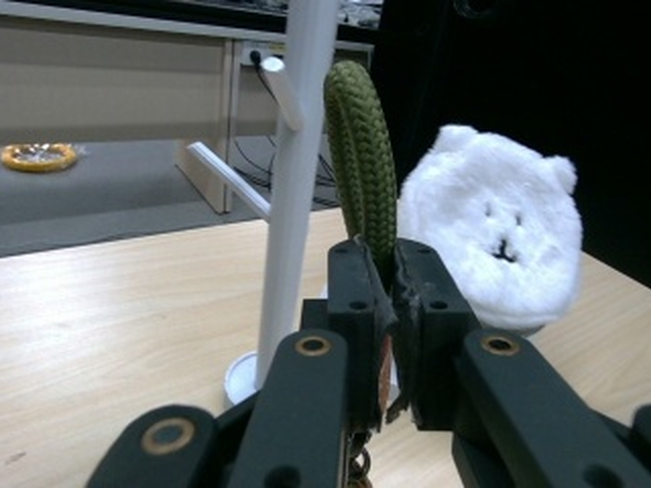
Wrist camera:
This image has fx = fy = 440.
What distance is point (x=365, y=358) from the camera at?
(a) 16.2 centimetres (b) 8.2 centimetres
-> (b) 8.2 centimetres
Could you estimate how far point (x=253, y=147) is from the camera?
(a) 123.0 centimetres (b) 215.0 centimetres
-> (b) 215.0 centimetres
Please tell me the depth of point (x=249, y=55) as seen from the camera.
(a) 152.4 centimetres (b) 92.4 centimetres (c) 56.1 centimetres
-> (a) 152.4 centimetres
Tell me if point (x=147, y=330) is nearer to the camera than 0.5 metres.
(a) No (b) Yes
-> (b) Yes
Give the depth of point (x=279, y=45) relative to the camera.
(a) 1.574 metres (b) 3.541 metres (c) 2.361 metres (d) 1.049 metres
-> (a) 1.574 metres
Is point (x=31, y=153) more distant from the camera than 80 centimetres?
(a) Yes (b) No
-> (a) Yes
